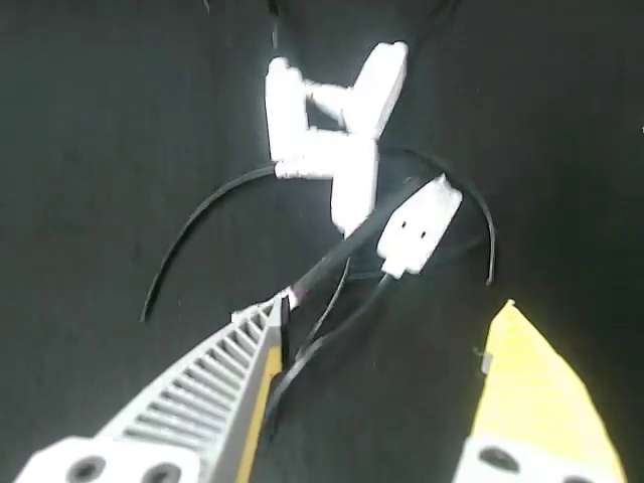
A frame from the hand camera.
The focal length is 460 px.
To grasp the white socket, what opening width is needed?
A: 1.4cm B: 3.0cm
B
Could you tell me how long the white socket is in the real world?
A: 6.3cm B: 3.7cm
A
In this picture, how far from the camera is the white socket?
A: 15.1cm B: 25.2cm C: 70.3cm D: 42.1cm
B
